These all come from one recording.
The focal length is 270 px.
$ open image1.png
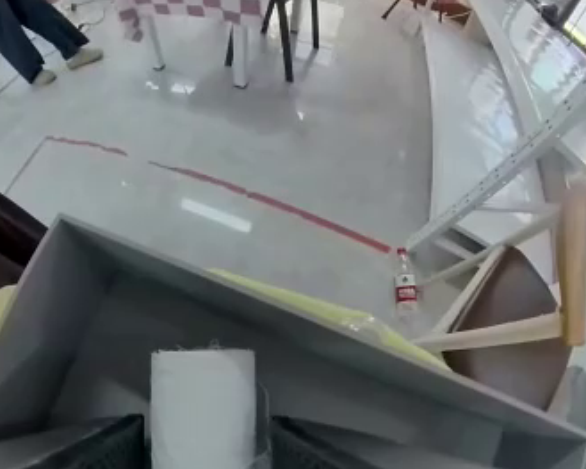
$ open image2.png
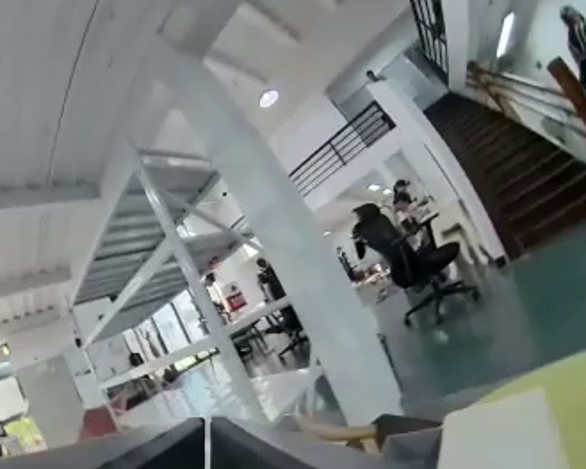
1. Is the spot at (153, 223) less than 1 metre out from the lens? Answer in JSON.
{"value": false}
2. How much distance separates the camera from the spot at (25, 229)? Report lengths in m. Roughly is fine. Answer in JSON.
{"value_m": 1.98}
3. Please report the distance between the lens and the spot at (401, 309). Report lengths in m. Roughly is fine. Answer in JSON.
{"value_m": 3.02}
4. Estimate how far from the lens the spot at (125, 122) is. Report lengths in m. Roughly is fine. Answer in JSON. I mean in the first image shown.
{"value_m": 1.12}
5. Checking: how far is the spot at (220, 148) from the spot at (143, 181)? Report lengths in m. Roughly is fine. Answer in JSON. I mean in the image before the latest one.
{"value_m": 0.35}
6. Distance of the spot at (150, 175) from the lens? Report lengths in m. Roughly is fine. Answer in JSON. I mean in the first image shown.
{"value_m": 1.01}
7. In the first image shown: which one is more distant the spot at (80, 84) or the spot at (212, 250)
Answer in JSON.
{"value": "spot at (80, 84)"}
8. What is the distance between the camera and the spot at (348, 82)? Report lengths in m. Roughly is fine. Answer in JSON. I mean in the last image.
{"value_m": 7.06}
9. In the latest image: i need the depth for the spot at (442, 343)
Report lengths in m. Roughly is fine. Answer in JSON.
{"value_m": 1.76}
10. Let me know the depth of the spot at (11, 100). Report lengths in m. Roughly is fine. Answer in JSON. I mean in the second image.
{"value_m": 1.09}
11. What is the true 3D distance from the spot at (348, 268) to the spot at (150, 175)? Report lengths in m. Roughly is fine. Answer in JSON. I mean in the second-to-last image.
{"value_m": 0.85}
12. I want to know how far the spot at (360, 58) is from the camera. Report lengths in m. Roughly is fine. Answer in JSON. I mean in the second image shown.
{"value_m": 6.69}
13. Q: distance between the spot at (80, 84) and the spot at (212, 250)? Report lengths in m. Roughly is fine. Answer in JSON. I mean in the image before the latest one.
{"value_m": 1.42}
